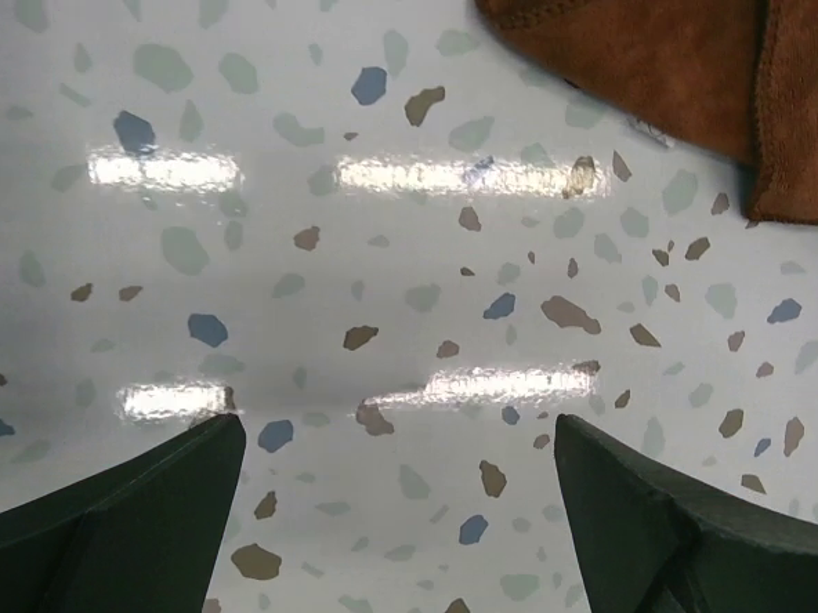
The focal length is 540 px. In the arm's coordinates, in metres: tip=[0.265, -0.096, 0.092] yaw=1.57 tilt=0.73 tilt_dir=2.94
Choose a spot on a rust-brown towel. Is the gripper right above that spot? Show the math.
Rust-brown towel: pixel (746, 79)
Spot straight below the gripper: (370, 368)
Error right in the picture ≈ 0.153 m
Error up in the picture ≈ 0.120 m
Picture right, in the arm's axes = (cos(yaw), sin(yaw)) = (cos(1.57), sin(1.57)) = (0.001, 1.000)
Picture up, in the arm's axes = (-sin(yaw), cos(yaw)) = (-1.000, 0.001)
Move = error right * picture right + error up * picture up = 0.153 * (0.001, 1.000) + 0.120 * (-1.000, 0.001) = (-0.120, 0.153) m
Goal = tip + move = (0.265, -0.096) + (-0.120, 0.153) = (0.145, 0.057) m
Distance to move = sqrt((-0.120)^2 + 0.153^2) = 0.194 m
Lined up (within 0.02 m)? 0.194 >= 0.02, so no
